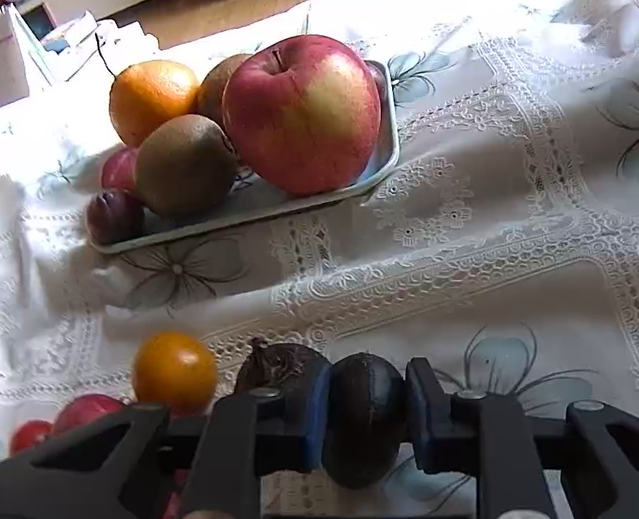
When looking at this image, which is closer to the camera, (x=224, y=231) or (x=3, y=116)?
(x=224, y=231)

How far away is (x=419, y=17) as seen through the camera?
16.23 inches

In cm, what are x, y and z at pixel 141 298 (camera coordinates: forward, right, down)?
(28.7, -9.9, 2.2)

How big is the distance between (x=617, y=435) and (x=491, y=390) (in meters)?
0.109

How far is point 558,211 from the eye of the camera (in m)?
0.227

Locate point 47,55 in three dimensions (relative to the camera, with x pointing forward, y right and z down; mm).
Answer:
(799, -480, -346)

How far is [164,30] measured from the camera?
7.050 ft

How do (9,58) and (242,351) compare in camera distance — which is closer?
(242,351)

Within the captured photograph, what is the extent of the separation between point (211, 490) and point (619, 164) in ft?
0.805

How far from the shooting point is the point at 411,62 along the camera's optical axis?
0.338 meters

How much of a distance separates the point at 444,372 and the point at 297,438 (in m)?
0.116

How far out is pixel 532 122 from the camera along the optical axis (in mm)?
239

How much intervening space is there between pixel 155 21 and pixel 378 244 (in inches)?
98.76

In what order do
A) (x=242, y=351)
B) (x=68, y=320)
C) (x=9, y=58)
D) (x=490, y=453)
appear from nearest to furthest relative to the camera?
(x=490, y=453) → (x=242, y=351) → (x=68, y=320) → (x=9, y=58)

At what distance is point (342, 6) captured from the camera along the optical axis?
18.92 inches

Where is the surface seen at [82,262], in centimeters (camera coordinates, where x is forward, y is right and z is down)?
(29.9, -14.2, 0.3)

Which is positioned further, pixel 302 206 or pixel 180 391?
pixel 302 206

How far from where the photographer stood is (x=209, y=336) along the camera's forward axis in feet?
0.819

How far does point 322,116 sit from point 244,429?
17.0 cm

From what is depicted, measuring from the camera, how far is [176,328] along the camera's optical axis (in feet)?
0.856

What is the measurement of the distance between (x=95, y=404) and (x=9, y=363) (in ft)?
0.418

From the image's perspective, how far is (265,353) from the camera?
0.199m

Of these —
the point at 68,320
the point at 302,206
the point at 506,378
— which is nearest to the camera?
the point at 506,378
